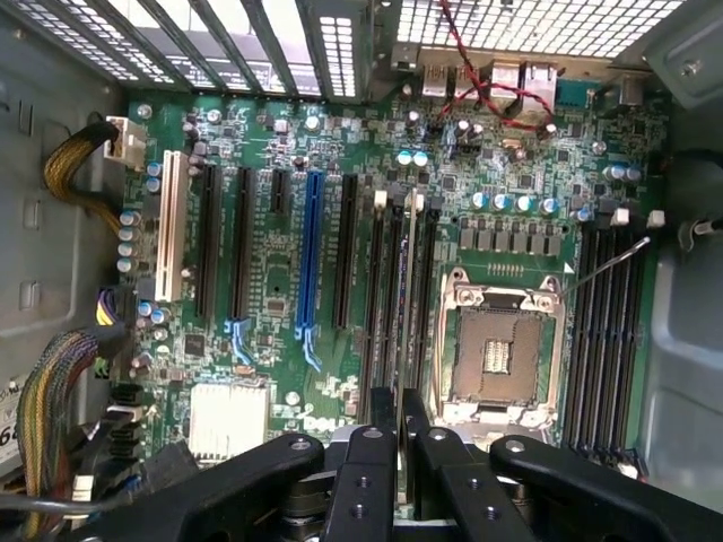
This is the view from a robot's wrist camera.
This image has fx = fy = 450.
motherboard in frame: Yes
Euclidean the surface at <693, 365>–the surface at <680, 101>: 13.5 cm
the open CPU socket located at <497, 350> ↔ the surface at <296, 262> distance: 13.1 cm
